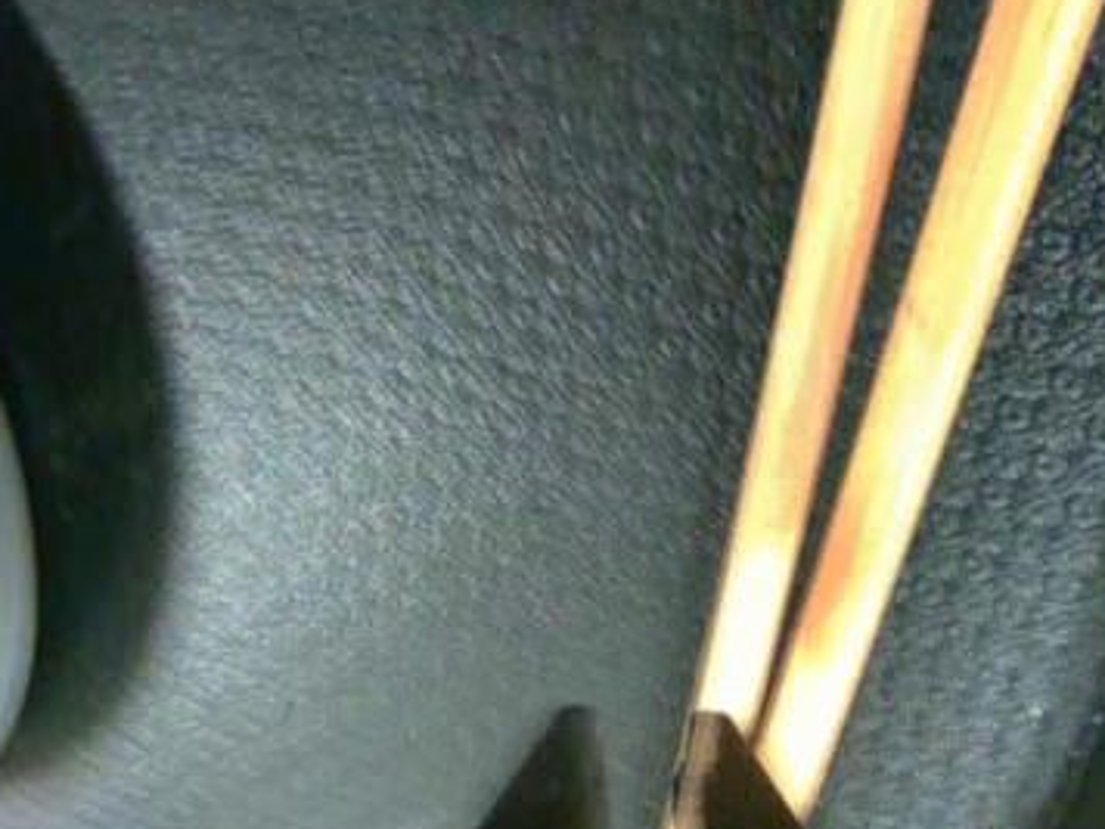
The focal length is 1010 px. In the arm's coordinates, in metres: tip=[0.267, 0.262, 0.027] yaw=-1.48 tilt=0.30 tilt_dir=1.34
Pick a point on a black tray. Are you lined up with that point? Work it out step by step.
Black tray: pixel (330, 107)
Where the gripper would land: (712, 586)
Error right in the image: about -0.049 m
Error up in the image: about 0.056 m
Image right, in the arm's axes = (cos(yaw), sin(yaw)) = (cos(-1.48), sin(-1.48)) = (0.091, -0.996)
Image up, in the arm's axes = (-sin(yaw), cos(yaw)) = (0.996, 0.091)
Move = error right * image right + error up * image up = -0.049 * (0.091, -0.996) + 0.056 * (0.996, 0.091) = (0.051, 0.054) m
New position = tip + move = (0.267, 0.262) + (0.051, 0.054) = (0.318, 0.316) m
Distance to move = sqrt(0.051^2 + 0.054^2) = 0.074 m
Lined up (within 0.02 m)? 0.074 >= 0.02, so no
